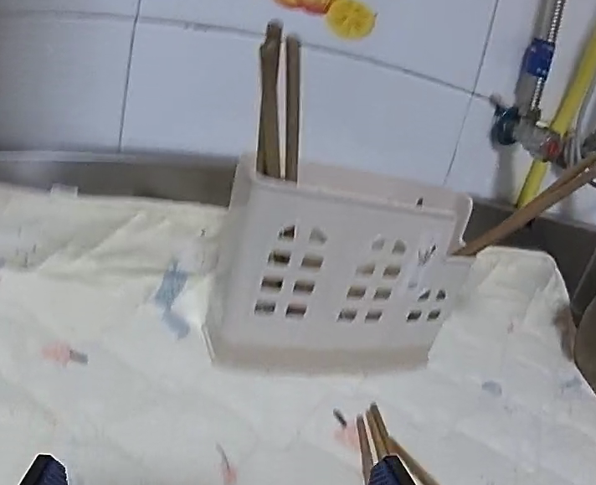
Q1. Ranking the white slotted utensil holder at (339,275) and the pale quilted cloth at (130,426) by distance from the camera, which comes out farther?
A1. white slotted utensil holder

Q2. Okay, the point at (183,49) versus the point at (586,119): which one's closer to the camera?
A2. point at (183,49)

Q3. Compute the depth of the point at (518,149) in camera coordinates. (in inches) Number only.
A3. 22.0

Q4. Which is closer to the camera if you compare the point at (187,120) and the point at (192,389)?
A4. point at (192,389)

Q5. Tell me the distance from the camera to the point at (319,31). (in inches) Number only.
A5. 16.5

Q6. dist the white slotted utensil holder at (339,275) to the point at (518,149) (inches)? Number only.
A6. 13.4

Q7. How far from the camera would you say the point at (333,384) is (inches)? Number only.
A7. 14.7

